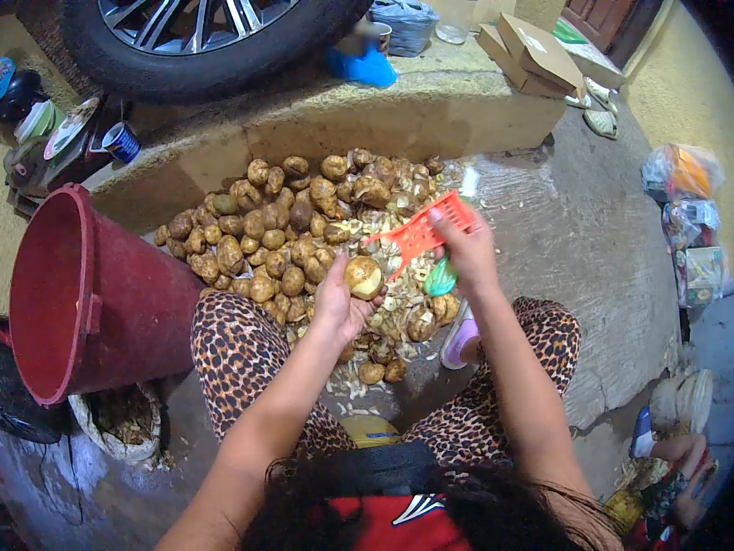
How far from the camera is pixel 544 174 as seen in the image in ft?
2.714

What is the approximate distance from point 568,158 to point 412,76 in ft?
2.366

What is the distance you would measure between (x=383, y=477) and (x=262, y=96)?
754mm

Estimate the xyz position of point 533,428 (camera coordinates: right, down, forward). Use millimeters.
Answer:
(188, 167, 240)

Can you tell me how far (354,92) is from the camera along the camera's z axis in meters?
0.555

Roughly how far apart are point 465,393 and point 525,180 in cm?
78.1

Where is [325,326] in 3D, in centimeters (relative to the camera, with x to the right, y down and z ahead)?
(-4.7, 5.9, 31.9)

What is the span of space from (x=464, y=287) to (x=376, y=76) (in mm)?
541

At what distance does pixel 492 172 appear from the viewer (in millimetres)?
857

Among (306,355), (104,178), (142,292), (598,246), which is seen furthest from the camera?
(598,246)

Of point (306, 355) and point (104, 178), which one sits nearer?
point (306, 355)

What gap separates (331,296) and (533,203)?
0.831m

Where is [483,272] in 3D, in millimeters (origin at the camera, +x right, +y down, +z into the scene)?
(129, -4, 295)

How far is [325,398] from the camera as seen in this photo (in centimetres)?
73.7

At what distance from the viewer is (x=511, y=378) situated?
0.917 feet

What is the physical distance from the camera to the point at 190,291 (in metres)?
0.625

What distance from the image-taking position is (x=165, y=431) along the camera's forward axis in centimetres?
64.4

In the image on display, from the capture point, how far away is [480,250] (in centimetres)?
29.7

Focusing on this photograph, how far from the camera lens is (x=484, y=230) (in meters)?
0.309

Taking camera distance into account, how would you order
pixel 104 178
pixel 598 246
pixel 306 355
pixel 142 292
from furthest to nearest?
1. pixel 598 246
2. pixel 104 178
3. pixel 142 292
4. pixel 306 355

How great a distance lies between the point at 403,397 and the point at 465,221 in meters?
0.591

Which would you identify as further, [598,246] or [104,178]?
[598,246]

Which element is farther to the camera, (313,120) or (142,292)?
(313,120)
